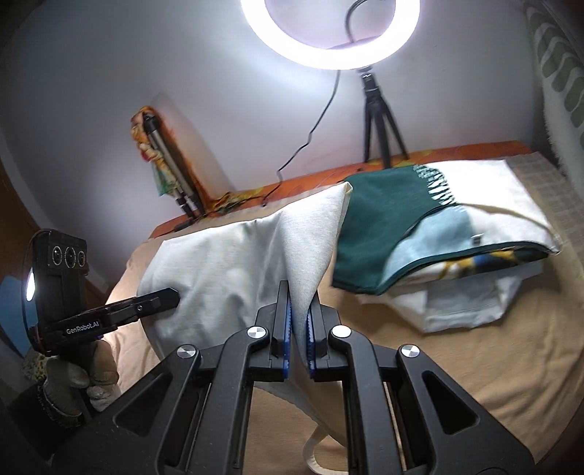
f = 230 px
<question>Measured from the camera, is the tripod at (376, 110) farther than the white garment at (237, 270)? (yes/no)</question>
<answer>Yes.</answer>
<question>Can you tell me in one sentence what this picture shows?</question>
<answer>A black robotic gripper holds up a white cloth over a surface covered in tan fabric, with a pile of folded cloths to the right and a glowing ring light on a stand behind.</answer>
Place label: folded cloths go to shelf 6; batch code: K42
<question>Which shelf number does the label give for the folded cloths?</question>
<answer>The label says the folded cloths go to shelf 6.</answer>
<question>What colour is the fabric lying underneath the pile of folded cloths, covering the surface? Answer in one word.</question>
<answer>Tan</answer>
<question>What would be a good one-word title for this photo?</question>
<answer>Laundry</answer>
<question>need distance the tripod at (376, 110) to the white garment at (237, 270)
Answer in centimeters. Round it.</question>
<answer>34 centimetres.</answer>
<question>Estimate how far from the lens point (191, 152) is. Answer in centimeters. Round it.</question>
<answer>50 centimetres.</answer>
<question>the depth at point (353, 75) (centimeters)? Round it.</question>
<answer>34 centimetres.</answer>
